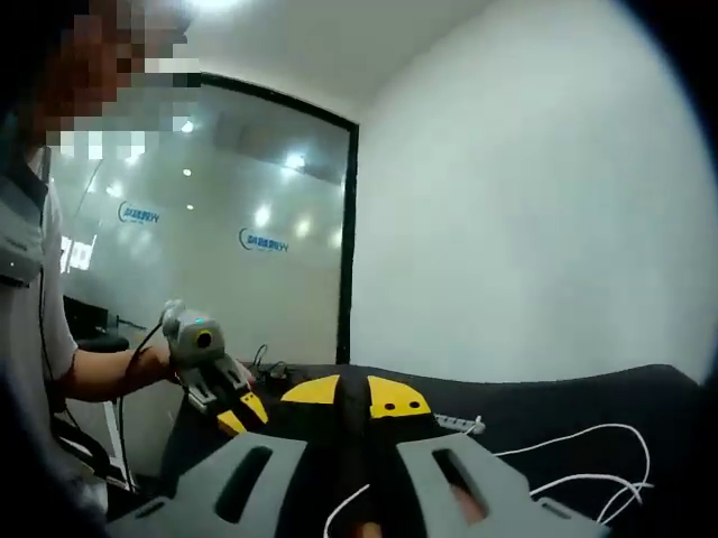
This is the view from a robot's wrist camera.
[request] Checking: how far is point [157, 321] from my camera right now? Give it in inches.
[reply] The camera is 27.3 inches from point [157, 321].
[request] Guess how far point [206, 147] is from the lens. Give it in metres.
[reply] Around 0.925 metres.
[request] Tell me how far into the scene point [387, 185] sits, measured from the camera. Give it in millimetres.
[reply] It's roughly 1071 millimetres from the lens.
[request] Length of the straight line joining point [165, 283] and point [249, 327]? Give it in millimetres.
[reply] About 427 millimetres.
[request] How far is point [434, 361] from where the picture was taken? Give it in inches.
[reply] 27.2 inches or so.
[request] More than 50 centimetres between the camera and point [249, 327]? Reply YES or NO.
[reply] YES
